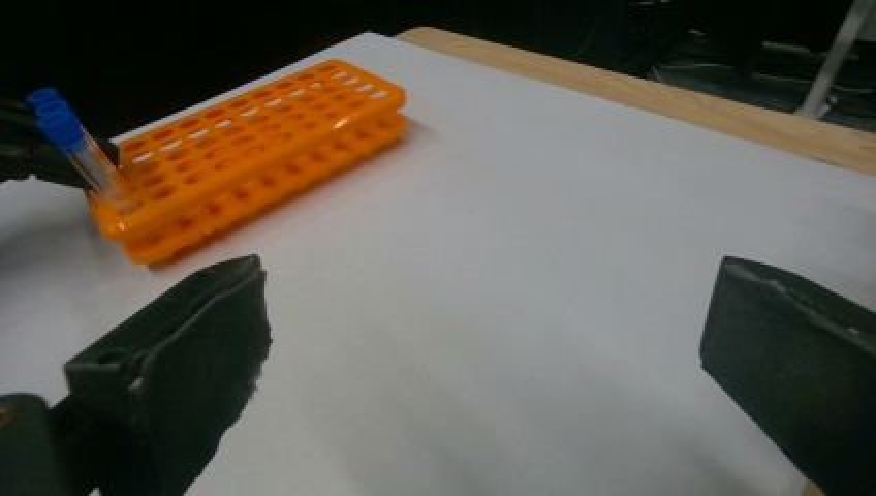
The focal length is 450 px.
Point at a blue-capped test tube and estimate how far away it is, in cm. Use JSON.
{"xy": [58, 125], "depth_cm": 24.2}
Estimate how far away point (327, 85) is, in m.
0.399
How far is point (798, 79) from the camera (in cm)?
160.8
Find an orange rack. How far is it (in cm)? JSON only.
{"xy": [246, 151], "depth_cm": 33.3}
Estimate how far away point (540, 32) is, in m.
1.492
